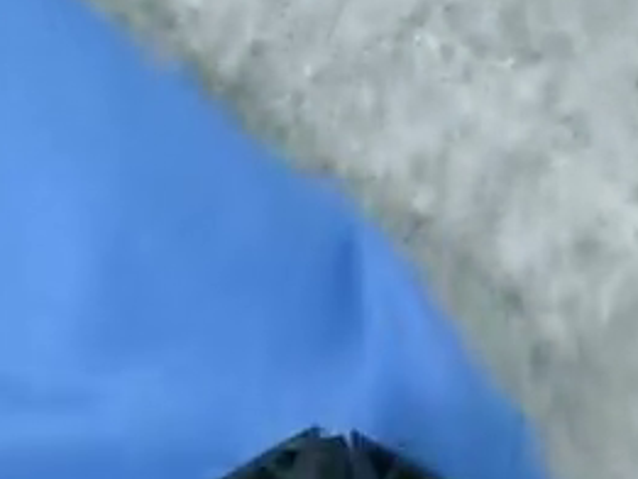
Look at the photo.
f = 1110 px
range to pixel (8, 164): 136 mm
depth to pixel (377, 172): 146 mm
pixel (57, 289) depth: 141 mm
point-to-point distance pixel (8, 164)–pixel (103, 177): 11 mm
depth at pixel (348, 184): 145 mm
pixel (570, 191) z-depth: 147 mm
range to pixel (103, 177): 137 mm
